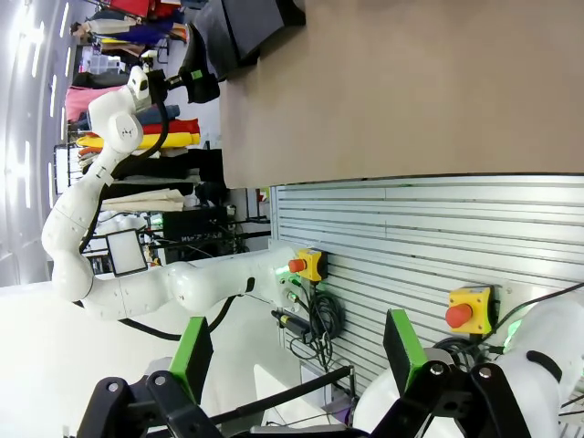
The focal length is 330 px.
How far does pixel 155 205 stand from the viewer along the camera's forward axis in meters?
2.025

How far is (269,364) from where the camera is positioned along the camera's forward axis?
132.5 cm

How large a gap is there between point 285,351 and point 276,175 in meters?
0.762

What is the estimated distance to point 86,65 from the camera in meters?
3.884

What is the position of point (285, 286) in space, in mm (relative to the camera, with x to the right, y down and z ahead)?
(-21, 186, 996)

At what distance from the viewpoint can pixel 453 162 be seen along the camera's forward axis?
0.438 meters

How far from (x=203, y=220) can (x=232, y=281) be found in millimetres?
2530

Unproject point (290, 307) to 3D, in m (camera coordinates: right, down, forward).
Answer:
(-0.004, 0.267, 1.047)

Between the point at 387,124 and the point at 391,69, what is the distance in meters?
0.095

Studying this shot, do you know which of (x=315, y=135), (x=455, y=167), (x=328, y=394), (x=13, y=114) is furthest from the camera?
(x=13, y=114)

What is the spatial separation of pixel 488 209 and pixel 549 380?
0.343 metres

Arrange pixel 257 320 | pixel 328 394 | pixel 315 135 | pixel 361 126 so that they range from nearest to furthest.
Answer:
pixel 361 126 → pixel 315 135 → pixel 328 394 → pixel 257 320

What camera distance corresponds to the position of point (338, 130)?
63.3cm

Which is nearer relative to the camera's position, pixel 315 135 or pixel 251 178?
pixel 315 135

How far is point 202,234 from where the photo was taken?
131.28 inches

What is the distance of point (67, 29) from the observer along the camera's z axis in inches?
154.84

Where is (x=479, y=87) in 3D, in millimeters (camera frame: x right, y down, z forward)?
(257, -188, 378)

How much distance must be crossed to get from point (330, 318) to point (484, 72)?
2.375ft

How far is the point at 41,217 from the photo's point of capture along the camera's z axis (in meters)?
3.717

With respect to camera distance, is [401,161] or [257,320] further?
[257,320]

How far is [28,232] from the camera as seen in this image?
3.479 m

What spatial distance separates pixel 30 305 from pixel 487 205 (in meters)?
1.309

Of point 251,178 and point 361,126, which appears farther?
point 251,178
